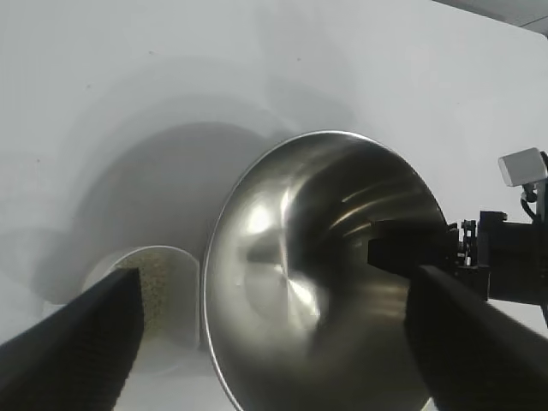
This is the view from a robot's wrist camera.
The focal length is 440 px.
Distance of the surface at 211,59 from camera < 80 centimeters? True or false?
True
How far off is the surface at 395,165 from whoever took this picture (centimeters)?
Its depth is about 35 centimeters.
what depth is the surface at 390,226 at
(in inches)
Close to 15 inches.
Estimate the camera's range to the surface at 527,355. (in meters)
0.08 meters.
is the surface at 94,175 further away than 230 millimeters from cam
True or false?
True
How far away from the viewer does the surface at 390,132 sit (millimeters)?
505 millimeters or so.
